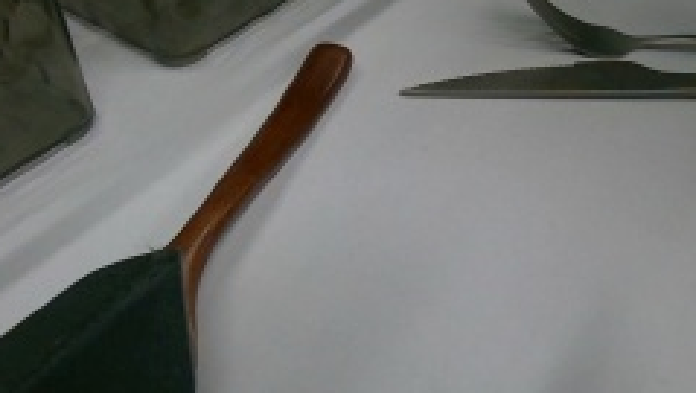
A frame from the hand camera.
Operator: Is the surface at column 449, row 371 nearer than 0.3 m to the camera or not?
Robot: Yes
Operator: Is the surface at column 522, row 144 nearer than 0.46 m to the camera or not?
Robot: Yes
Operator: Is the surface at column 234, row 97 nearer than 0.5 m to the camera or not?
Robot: Yes
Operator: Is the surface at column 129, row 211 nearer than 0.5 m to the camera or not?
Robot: Yes
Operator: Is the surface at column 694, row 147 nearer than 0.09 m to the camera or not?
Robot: No
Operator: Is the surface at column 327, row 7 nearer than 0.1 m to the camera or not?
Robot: No
